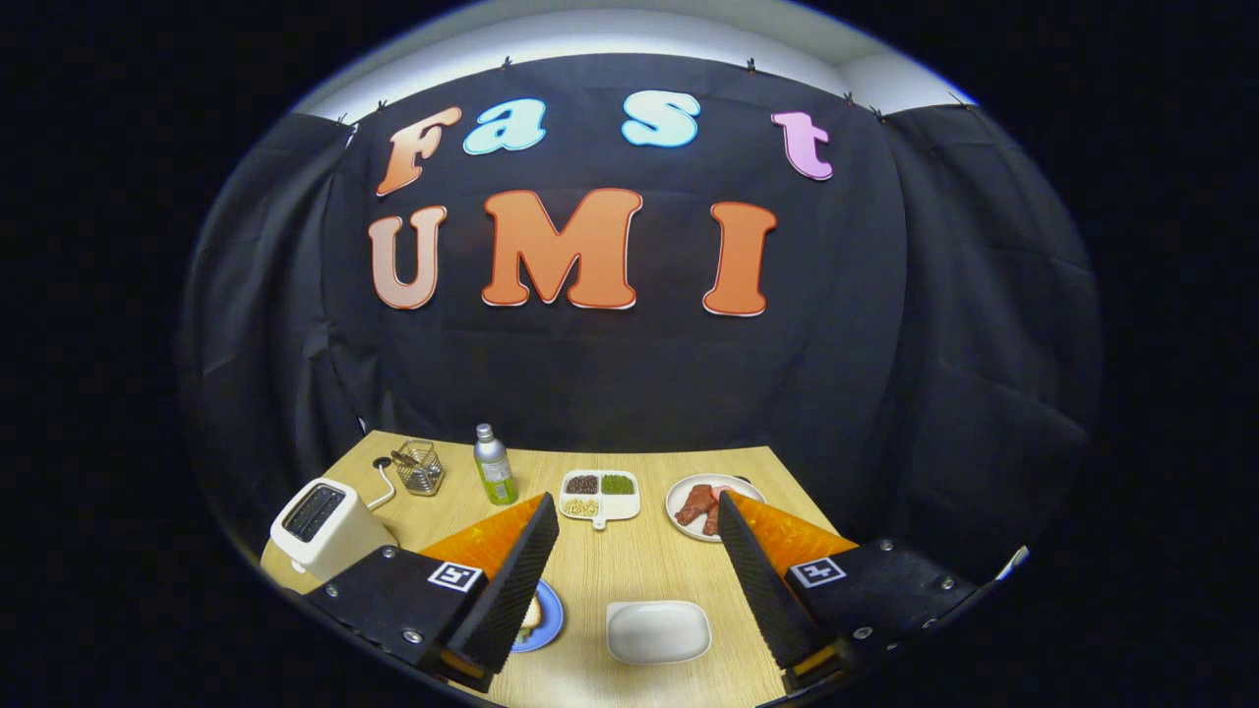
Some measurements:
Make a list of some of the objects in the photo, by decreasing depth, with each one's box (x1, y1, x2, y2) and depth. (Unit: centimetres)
- orange letter: [702, 203, 776, 317], 69.7 cm
- orange letter: [483, 189, 642, 309], 63.8 cm
- orange letter: [368, 206, 447, 310], 61.8 cm
- white divided plate: [665, 474, 765, 542], 59.3 cm
- white divided plate: [558, 470, 640, 530], 56.2 cm
- metal wire basket: [394, 440, 445, 496], 51.2 cm
- green silver bottle: [474, 424, 517, 505], 50.2 cm

